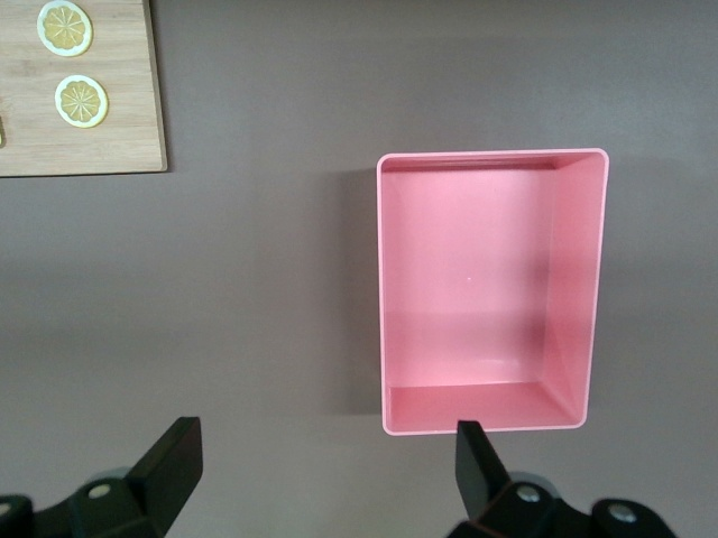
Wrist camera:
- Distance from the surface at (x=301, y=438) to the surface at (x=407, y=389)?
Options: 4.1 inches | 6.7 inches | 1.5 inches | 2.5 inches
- 6.7 inches
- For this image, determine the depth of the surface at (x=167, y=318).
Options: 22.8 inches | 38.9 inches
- 22.8 inches
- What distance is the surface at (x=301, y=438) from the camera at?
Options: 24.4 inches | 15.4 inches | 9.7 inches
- 24.4 inches
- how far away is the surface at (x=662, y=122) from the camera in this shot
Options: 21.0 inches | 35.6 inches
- 21.0 inches
